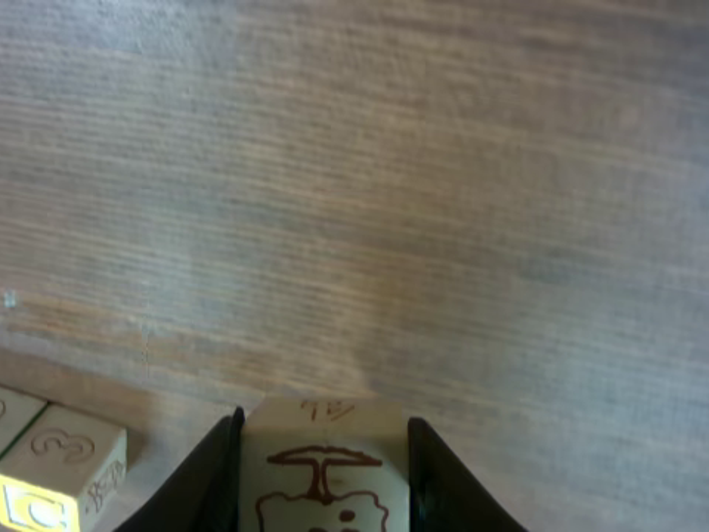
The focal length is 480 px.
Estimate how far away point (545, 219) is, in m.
0.111
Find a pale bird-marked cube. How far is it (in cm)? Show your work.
Pixel: (56, 478)
Edges: (4, 456), (113, 494)
Size in the image = √((113 − 4)² + (494 − 456)²) = 115 px
Real size ≈ 3.7 cm
Distance = focal length × real size ÷ size in the image = 480 × 3.7 ÷ 115 = 15.4 cm
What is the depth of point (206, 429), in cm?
16.4
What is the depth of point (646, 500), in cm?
14.7
